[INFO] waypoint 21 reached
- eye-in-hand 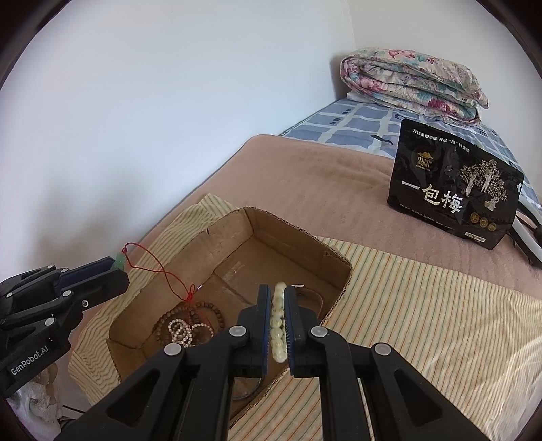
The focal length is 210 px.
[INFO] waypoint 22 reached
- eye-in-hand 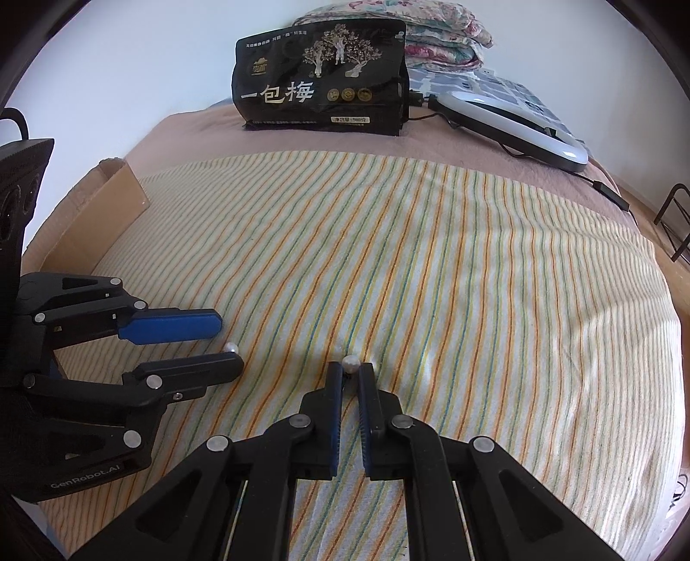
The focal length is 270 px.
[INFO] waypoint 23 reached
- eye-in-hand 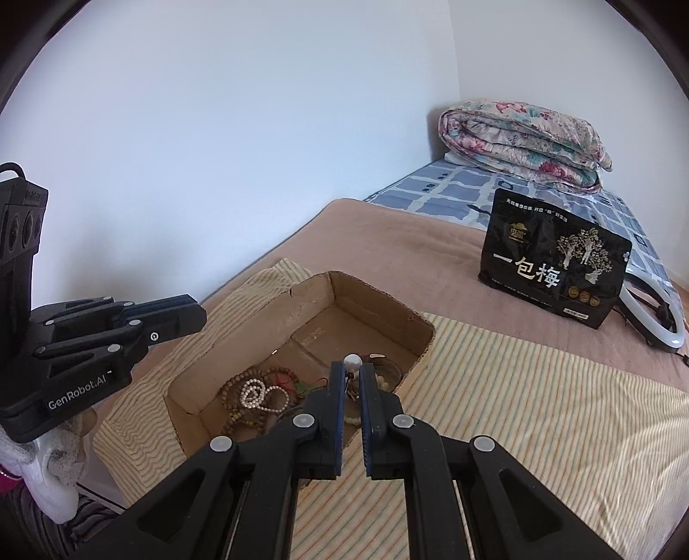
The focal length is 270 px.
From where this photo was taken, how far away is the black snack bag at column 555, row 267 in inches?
approximately 11.5 in
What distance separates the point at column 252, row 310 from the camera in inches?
approximately 15.2 in
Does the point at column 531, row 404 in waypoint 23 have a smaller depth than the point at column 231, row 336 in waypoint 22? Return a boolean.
false
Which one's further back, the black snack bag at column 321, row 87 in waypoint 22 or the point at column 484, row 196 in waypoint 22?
the black snack bag at column 321, row 87 in waypoint 22
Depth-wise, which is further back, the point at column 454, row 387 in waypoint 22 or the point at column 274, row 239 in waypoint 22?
the point at column 274, row 239 in waypoint 22
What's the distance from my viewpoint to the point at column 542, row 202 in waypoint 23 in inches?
approximately 10.8 in
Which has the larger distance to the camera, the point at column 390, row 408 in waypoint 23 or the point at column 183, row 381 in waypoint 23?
the point at column 183, row 381 in waypoint 23
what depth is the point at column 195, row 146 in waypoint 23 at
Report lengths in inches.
approximately 12.7 in
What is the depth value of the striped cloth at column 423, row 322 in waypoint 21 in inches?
approximately 7.2 in
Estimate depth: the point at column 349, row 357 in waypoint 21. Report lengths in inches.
approximately 2.4 in
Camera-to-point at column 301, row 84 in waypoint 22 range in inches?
approximately 9.5 in
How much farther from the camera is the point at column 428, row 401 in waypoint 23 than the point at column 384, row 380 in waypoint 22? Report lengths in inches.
5.5 in
